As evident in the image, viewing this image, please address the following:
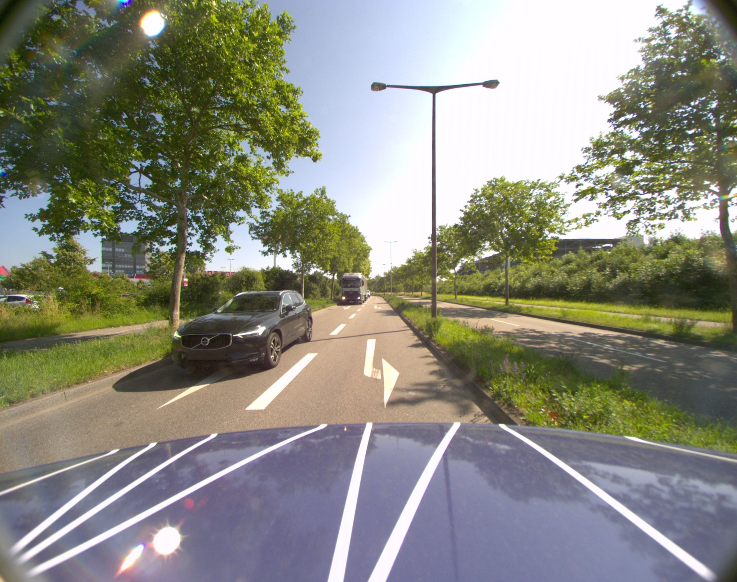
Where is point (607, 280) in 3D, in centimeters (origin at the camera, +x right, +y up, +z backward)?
(2261, 132, -2465)

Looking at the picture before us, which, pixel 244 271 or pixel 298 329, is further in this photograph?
pixel 244 271

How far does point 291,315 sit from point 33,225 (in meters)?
7.65

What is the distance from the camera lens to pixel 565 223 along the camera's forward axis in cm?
1967

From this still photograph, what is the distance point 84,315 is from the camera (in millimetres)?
12609

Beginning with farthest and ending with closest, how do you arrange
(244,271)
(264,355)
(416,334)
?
(244,271), (416,334), (264,355)

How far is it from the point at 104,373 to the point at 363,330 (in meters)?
7.79

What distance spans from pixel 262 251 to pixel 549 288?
1379 inches

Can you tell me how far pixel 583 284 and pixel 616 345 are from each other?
25.3m

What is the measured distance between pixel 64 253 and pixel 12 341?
41.2ft

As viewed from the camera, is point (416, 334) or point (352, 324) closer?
point (416, 334)

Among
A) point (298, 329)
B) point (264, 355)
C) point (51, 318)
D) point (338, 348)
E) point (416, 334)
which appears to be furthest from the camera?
point (51, 318)

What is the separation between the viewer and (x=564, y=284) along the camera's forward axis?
3151 centimetres

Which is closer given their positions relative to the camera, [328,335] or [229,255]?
[328,335]

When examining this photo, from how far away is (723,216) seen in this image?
858 centimetres

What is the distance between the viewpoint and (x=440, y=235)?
37.3 meters

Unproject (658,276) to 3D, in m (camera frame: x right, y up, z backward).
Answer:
(22.44, 1.38, -20.15)

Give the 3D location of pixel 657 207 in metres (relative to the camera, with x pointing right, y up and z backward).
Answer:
(11.92, 3.56, -10.71)

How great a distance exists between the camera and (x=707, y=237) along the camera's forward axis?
20.8 m

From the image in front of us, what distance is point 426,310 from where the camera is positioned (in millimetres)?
13659

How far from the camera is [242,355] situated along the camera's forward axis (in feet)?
15.4

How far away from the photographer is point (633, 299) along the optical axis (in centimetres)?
2163

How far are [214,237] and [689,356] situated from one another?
1546cm
